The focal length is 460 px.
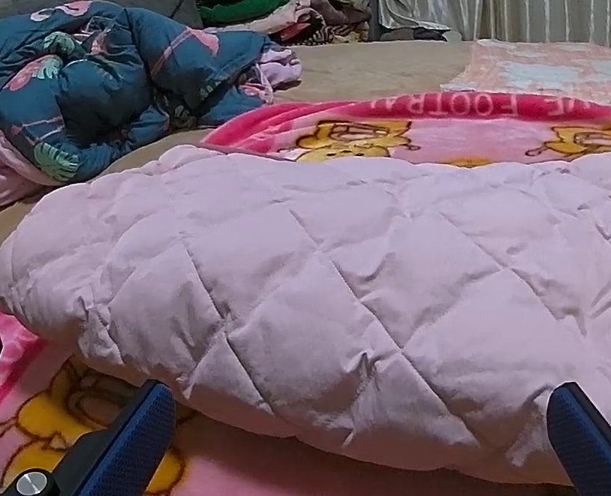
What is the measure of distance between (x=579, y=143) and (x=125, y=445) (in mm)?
698

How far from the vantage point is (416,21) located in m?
2.56

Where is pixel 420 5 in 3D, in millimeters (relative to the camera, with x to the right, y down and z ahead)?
(679, -1525, 2533)

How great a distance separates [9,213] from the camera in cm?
84.1

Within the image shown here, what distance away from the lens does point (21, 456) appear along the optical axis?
0.29 m

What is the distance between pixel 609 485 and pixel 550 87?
103.9 centimetres

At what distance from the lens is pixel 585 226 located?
24.0 cm

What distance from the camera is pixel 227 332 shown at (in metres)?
0.24

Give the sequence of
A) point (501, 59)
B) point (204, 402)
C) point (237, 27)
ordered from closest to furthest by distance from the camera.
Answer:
point (204, 402) → point (501, 59) → point (237, 27)

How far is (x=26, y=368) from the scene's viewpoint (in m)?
0.37

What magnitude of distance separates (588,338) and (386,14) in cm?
285.1

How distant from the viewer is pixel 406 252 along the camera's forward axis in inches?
9.63

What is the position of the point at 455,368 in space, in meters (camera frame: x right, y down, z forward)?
(0.064, 0.052, 0.186)

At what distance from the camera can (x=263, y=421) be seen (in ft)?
0.75

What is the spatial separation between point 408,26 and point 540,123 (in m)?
2.21

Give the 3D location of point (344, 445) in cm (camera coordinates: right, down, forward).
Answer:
(1.7, 9.8, 21.3)

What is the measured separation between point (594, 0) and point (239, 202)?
9.249ft

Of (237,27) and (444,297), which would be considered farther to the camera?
(237,27)

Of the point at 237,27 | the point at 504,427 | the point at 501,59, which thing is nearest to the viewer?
the point at 504,427

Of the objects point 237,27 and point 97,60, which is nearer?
point 97,60

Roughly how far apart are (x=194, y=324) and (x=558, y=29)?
2.85 meters

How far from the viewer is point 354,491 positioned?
0.752 feet

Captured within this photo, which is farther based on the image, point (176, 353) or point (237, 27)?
point (237, 27)
